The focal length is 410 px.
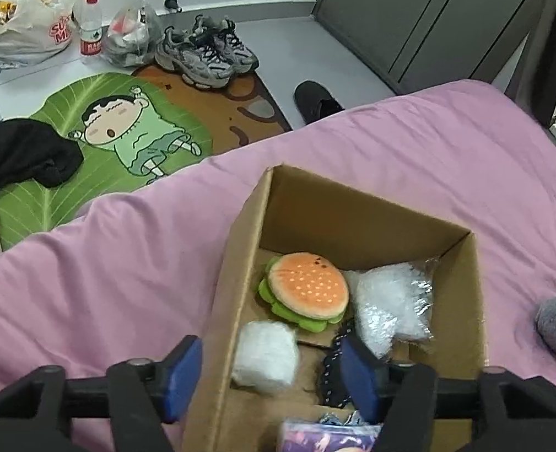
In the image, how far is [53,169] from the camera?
782mm

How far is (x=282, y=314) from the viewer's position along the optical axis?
10.72 inches

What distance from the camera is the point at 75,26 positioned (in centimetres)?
102.4

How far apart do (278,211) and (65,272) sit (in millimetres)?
157

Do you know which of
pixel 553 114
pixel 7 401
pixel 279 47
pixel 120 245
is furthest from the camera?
pixel 279 47

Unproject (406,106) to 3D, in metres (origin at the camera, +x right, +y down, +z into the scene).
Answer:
(0.162, -0.152, 0.487)

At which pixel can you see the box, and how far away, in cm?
(475, 286), 24.2 cm

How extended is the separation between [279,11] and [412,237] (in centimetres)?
140.8

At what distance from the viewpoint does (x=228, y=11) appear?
1284 mm

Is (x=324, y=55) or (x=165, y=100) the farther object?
(x=324, y=55)

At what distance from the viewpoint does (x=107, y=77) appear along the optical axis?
1.01 metres

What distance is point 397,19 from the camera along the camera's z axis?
4.130 feet

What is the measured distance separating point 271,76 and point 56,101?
64.1 centimetres

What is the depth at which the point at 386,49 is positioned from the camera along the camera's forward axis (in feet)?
4.40

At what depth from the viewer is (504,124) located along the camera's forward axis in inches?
21.38

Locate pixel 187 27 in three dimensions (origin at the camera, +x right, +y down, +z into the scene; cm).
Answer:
(-26.6, -58.9, 109.6)

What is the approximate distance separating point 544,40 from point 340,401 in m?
0.76

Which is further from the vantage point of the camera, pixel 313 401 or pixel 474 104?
pixel 474 104
